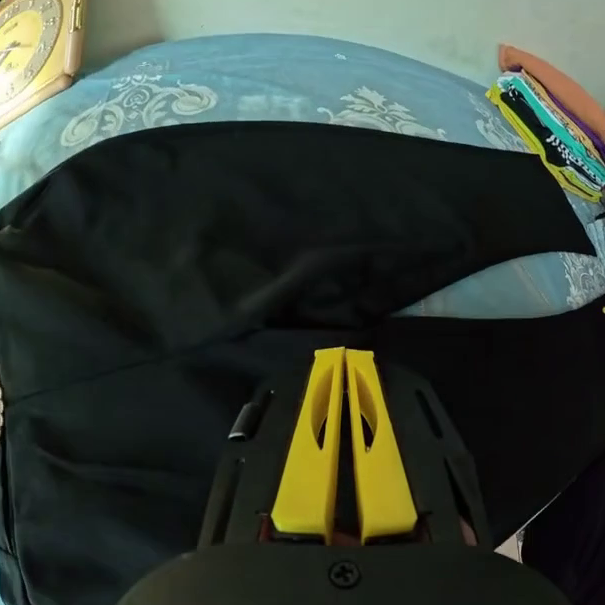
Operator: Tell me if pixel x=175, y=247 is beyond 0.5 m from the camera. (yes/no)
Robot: no
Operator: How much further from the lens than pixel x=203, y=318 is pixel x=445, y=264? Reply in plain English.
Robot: The gap is 0.085 m.
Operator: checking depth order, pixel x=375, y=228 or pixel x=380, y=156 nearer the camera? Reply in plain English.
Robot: Pixel x=375, y=228 is nearer.
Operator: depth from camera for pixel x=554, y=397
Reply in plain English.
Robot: It's about 0.294 m away.
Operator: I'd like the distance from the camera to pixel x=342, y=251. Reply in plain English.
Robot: 0.325 m, roughly.
